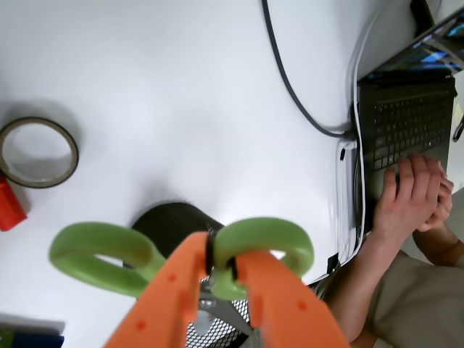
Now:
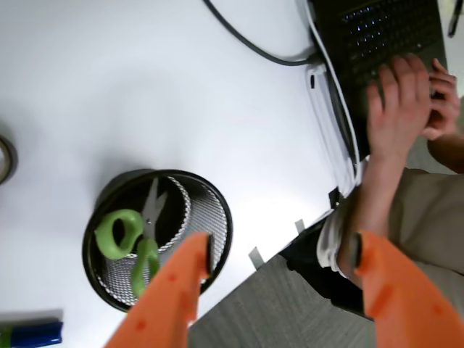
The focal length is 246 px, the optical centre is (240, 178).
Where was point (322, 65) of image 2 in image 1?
[354, 142]
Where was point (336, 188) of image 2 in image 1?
[336, 255]
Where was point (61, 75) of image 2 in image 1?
[141, 97]
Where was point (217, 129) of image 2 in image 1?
[254, 177]
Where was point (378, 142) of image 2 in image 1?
[382, 223]
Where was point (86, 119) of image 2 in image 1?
[149, 142]
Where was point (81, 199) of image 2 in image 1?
[118, 216]
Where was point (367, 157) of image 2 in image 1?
[368, 233]
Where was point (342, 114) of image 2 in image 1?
[358, 188]
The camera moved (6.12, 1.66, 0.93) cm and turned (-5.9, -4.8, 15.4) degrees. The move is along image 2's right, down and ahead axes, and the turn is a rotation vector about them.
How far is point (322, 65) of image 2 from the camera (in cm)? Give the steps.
Same point in image 1: (354, 142)
Lens distortion: small
With the camera's turn undone = (354, 142) rotated by (5.9, 4.8, -15.4) degrees = (365, 80)
Disparity in x = 365 - 322 = 43 px
Pixels from centre = 365 - 240 = 125 px
Depth = (focal length · move right - pixels from centre · move ahead) / disparity = (246 · 6.12 - 125 · 0.93) / 43 = (1505.52 - 116.25) / 43 = 1389.27 / 43 = 32.3 cm
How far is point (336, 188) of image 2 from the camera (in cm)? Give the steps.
Same point in image 1: (336, 255)
Lens distortion: small
With the camera's turn undone = (336, 255) rotated by (5.9, 4.8, -15.4) degrees = (372, 200)
Disparity in x = 372 - 336 = 36 px
Pixels from centre = 372 - 240 = 132 px
Depth = (focal length · move right - pixels from centre · move ahead) / disparity = (246 · 6.12 - 132 · 0.93) / 36 = (1505.52 - 122.76) / 36 = 1382.76 / 36 = 38.4 cm
